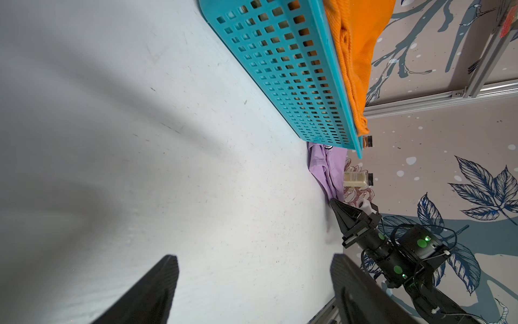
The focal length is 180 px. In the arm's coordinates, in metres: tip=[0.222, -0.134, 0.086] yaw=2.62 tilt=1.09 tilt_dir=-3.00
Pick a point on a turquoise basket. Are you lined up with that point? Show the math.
Turquoise basket: at (276, 34)
Where the gripper would land if it went straight down: (172, 237)
Gap right in the image ≈ 0.043 m
Gap up in the image ≈ 0.153 m
Image right, in the arm's axes = (cos(yaw), sin(yaw)) = (cos(2.62), sin(2.62)) = (-0.867, 0.498)
Image up, in the arm's axes = (-sin(yaw), cos(yaw)) = (-0.498, -0.867)
Move = gap right * image right + gap up * image up = 0.043 * (-0.867, 0.498) + 0.153 * (-0.498, -0.867) = (-0.113, -0.111) m
New position = tip + move = (0.222, -0.134) + (-0.113, -0.111) = (0.109, -0.245) m
Length of the move = sqrt((-0.113)^2 + (-0.111)^2) = 0.158 m
Lined up (within 0.02 m)? 0.158 >= 0.02, so no
